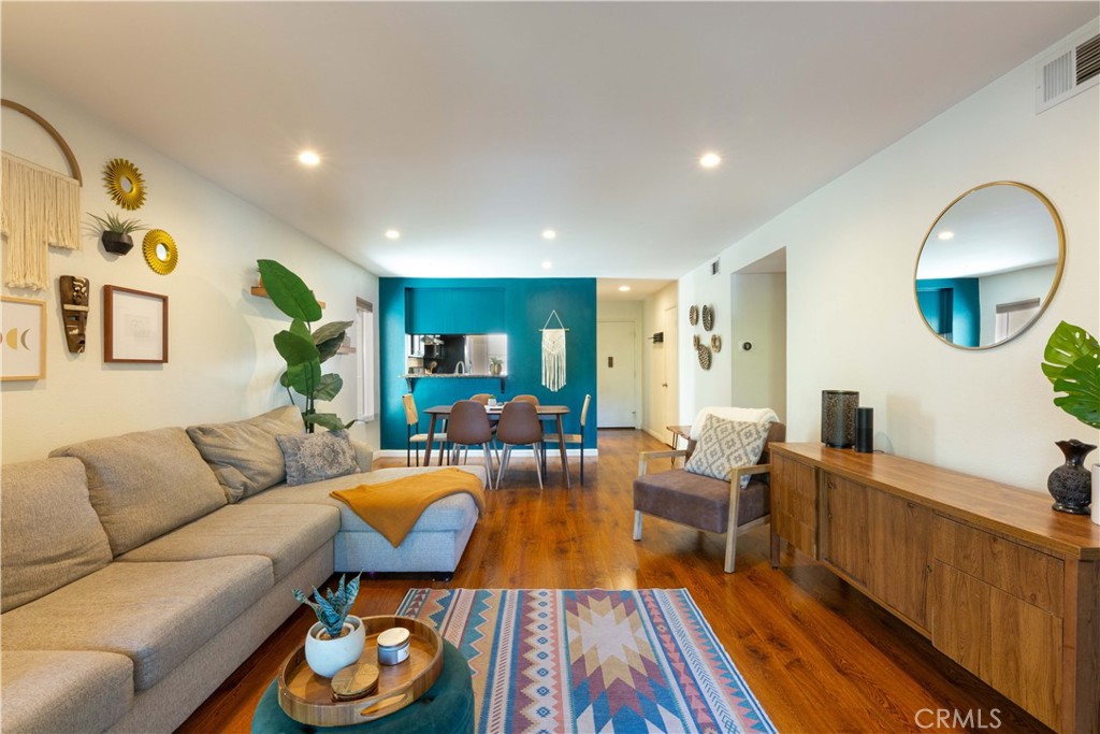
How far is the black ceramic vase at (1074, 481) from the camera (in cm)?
156.2
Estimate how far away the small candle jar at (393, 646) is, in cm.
135.2
